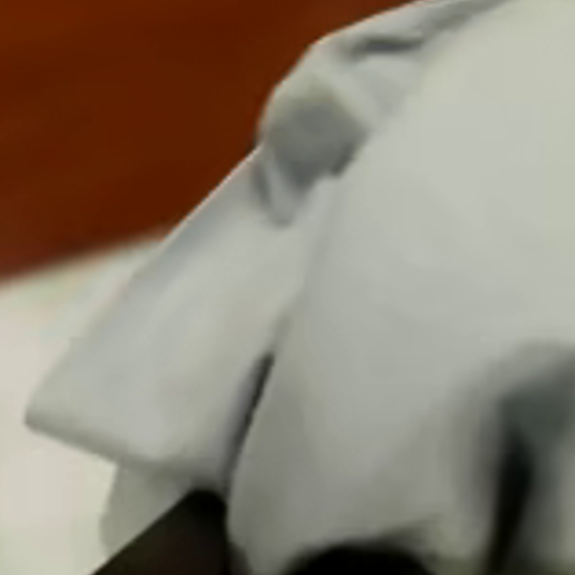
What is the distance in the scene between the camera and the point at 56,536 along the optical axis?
467mm

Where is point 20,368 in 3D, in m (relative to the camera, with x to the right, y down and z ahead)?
(-0.161, 0.049, 0.499)

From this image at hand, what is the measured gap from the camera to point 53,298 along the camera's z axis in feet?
1.678

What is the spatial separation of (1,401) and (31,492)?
58mm

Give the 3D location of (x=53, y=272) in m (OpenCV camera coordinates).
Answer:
(-0.144, -0.009, 0.512)

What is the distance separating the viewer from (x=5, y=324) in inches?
20.03

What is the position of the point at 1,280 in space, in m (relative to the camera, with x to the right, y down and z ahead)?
(-0.177, -0.005, 0.514)

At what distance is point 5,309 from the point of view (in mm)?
514

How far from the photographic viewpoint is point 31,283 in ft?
1.690

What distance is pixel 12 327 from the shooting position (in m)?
0.507

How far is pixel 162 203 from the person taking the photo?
1.592ft

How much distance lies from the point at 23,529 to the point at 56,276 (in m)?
0.152

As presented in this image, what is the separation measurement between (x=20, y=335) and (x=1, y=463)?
78 millimetres

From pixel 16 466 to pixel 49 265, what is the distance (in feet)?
0.403

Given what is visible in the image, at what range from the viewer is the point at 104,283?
1.662 ft

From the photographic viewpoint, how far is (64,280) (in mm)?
513
